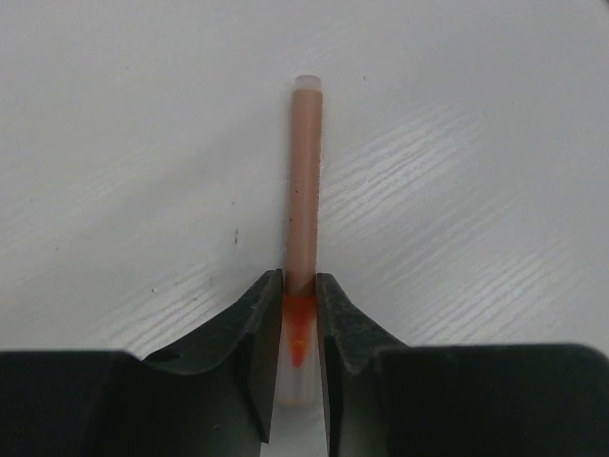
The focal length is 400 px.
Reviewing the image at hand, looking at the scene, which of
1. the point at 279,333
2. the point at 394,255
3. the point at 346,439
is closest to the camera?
the point at 346,439

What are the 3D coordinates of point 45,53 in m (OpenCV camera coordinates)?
(-0.092, -0.062, 0.144)

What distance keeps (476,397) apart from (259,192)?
12.5 cm

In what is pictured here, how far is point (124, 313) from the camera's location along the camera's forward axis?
0.145m

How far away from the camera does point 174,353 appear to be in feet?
0.245

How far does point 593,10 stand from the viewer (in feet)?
0.518

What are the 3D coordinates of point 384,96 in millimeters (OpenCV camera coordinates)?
(31, -50, 152)

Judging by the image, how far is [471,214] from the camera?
0.505 ft

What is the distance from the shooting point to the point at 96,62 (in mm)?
145

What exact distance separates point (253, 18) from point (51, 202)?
0.099 meters

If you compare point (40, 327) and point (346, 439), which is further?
point (40, 327)

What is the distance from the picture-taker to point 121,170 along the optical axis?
0.477 ft

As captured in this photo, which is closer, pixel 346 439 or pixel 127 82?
pixel 346 439

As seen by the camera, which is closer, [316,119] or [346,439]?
[346,439]

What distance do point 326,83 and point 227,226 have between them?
0.214 feet

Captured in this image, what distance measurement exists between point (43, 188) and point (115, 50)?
5.6 centimetres

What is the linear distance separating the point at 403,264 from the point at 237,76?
0.094 meters

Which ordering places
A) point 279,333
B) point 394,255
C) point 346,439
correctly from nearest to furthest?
point 346,439, point 279,333, point 394,255

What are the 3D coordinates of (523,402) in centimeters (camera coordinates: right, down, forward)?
(1.7, 1.4, 3.0)

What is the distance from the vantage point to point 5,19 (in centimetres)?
14.3

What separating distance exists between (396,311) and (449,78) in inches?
3.63

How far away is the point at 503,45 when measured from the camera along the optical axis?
0.509ft

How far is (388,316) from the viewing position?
0.497ft
